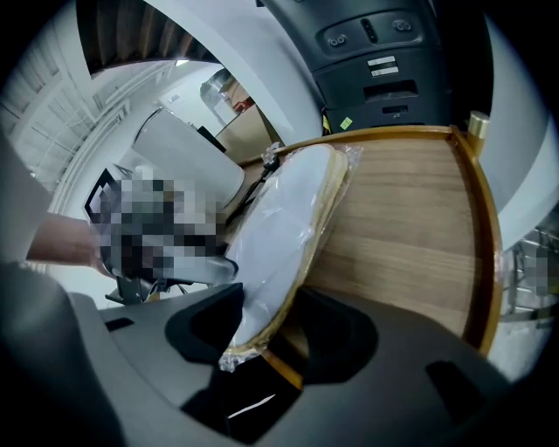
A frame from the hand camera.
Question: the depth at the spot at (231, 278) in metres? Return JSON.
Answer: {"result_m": 0.121}

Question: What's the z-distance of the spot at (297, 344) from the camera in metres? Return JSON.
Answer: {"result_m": 0.093}

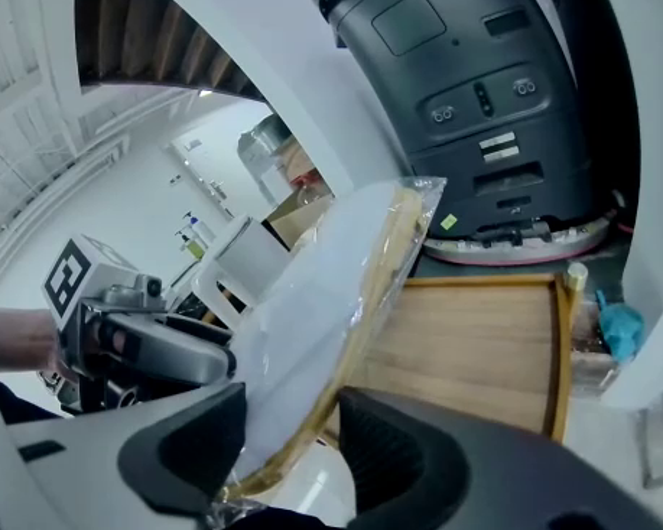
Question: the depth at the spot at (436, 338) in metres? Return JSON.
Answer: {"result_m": 0.287}

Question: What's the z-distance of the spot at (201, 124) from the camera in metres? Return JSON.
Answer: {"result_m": 2.904}

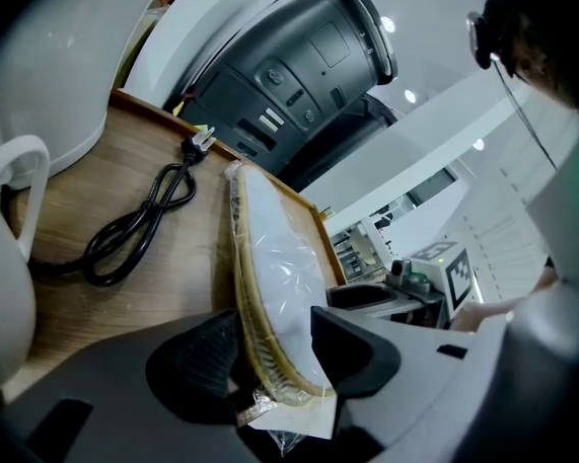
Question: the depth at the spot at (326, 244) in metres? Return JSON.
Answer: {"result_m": 0.339}

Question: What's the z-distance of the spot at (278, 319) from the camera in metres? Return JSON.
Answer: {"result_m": 0.090}

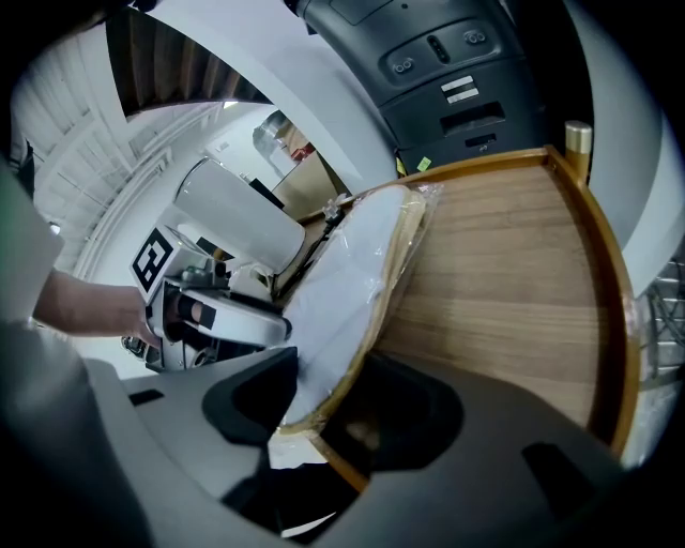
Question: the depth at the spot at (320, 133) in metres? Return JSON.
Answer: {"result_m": 0.458}

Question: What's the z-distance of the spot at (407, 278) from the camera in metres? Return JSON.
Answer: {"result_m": 0.129}

